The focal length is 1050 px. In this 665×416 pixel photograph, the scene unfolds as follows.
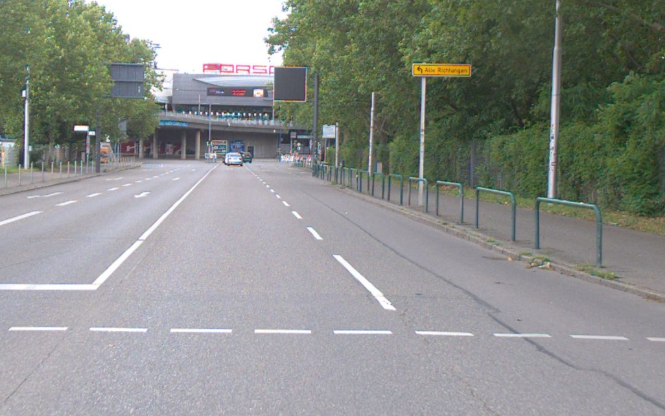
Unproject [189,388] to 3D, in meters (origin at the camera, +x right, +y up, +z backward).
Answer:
(-0.94, -1.13, -6.91)

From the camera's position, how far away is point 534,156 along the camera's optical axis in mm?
34704

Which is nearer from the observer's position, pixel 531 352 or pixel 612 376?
pixel 612 376

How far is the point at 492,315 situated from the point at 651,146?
15900 millimetres

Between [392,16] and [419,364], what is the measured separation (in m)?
38.0

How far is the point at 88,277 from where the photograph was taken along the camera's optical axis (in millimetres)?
12824

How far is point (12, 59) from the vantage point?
49249 mm

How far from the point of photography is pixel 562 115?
3424 centimetres

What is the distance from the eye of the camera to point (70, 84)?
2683 inches

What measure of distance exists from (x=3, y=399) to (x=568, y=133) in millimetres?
26853

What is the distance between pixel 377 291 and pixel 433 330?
2609 mm

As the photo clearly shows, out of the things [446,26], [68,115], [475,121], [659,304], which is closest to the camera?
[659,304]

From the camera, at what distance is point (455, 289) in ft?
41.4

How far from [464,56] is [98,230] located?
882 inches

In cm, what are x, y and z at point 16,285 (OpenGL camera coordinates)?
(-364, -85, -1194)

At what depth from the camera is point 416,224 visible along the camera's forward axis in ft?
81.5

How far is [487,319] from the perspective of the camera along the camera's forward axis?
10.3 meters

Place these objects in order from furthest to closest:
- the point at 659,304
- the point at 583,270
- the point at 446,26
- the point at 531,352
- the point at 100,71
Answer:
the point at 100,71, the point at 446,26, the point at 583,270, the point at 659,304, the point at 531,352

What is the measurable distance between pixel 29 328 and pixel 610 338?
16.8 ft

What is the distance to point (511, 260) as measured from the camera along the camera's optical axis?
16.8 m

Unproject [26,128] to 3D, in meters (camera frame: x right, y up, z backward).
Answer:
(-20.15, 4.94, -67.93)

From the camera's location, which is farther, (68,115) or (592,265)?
(68,115)

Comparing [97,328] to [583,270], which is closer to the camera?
[97,328]
